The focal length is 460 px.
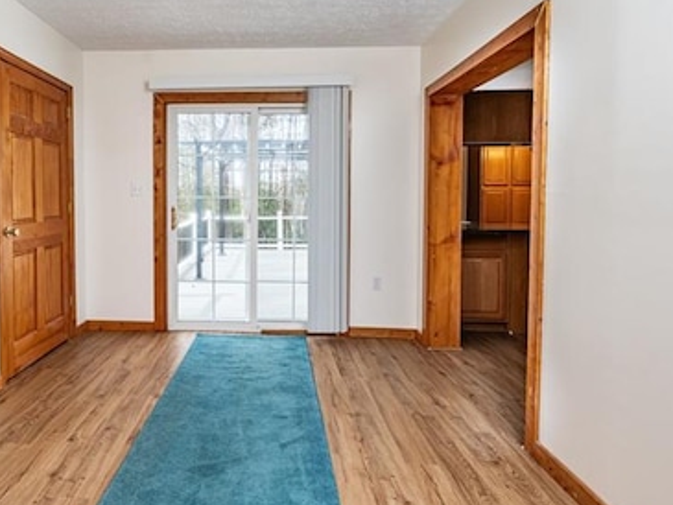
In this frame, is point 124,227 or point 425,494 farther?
point 124,227

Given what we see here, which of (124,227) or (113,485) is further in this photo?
(124,227)

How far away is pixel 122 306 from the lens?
3807 mm

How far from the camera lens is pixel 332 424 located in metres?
2.52

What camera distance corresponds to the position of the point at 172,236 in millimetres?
3846

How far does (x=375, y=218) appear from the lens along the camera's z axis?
4.03 m

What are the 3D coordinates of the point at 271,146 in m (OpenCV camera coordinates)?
(-0.59, -0.94, 3.92)

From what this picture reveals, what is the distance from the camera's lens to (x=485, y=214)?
430 cm

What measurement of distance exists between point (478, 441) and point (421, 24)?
271 cm

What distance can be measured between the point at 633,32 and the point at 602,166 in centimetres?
45

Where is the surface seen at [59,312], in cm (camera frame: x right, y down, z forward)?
(-218, 47, 328)

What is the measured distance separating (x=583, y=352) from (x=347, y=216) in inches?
86.5

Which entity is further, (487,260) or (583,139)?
(487,260)

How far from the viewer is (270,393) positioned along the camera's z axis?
2.82 m

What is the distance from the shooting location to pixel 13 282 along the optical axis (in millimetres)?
2625

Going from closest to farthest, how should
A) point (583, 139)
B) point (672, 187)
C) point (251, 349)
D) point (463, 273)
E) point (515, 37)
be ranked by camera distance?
point (672, 187)
point (583, 139)
point (515, 37)
point (251, 349)
point (463, 273)

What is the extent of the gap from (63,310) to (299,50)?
288 cm

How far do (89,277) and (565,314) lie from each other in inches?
137

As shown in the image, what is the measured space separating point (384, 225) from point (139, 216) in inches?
83.5

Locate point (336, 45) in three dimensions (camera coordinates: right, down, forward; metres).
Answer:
(-0.03, -1.72, 3.72)

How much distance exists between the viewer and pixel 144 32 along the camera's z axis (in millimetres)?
3118

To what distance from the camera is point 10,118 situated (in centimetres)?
249

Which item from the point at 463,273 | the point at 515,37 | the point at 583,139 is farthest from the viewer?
the point at 463,273
